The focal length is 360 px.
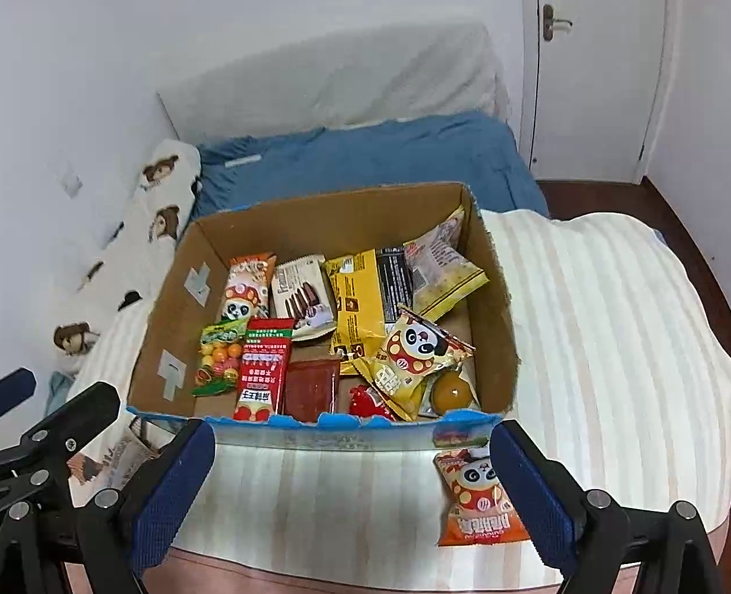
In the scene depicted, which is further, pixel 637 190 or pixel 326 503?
pixel 637 190

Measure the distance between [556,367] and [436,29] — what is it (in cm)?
140.1

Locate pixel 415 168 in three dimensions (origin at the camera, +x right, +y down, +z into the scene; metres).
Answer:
(0.170, -0.433, 1.139)

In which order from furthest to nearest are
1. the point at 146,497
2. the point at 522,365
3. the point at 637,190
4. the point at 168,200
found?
the point at 637,190, the point at 168,200, the point at 522,365, the point at 146,497

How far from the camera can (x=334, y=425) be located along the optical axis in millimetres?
224

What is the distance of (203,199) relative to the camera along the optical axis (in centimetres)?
123.2

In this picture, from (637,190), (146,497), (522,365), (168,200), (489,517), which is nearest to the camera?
(146,497)

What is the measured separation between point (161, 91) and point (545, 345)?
5.731ft

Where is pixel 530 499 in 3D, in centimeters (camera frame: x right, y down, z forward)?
(4.4, 5.2, 7.5)

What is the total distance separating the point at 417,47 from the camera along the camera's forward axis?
1.172m

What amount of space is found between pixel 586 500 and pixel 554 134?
1932 millimetres

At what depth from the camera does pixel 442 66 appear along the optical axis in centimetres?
122.6

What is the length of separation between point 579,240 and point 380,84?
1244mm

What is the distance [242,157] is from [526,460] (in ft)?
5.128

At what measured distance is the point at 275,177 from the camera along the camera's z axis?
1.245 meters

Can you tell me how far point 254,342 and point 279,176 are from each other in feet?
3.387

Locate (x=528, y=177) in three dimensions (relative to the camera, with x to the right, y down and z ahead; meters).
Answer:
(0.540, -0.399, 1.043)

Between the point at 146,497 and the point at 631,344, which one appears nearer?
the point at 146,497

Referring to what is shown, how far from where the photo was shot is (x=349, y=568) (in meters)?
0.247

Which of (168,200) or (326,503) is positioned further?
(168,200)

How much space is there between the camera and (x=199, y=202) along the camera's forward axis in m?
1.229

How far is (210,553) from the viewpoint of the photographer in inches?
10.40

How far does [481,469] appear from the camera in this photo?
0.251 metres
